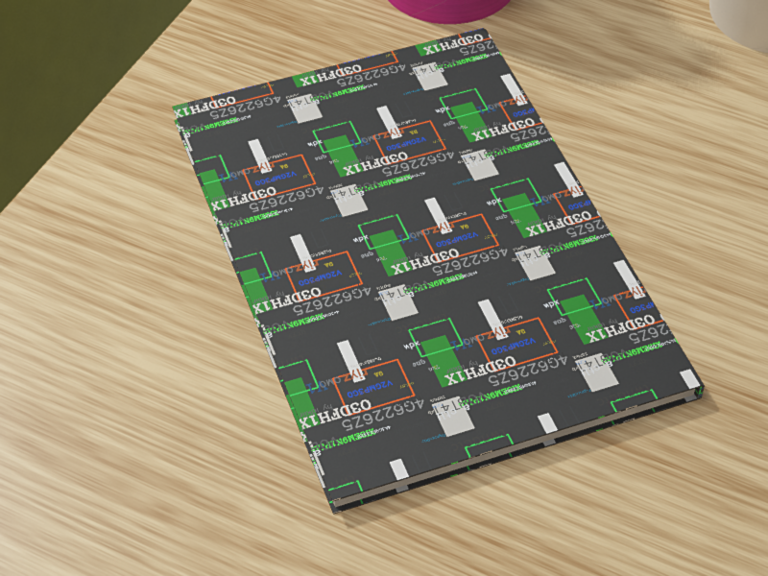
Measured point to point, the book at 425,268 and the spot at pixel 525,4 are 7.0 in apart.
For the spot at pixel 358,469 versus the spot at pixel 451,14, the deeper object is the spot at pixel 451,14.
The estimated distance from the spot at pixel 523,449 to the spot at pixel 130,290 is 6.8 in.
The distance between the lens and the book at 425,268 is 25.5 in.
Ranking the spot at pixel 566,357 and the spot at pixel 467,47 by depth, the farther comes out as the spot at pixel 467,47.
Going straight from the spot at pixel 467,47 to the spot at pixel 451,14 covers 1.1 in.
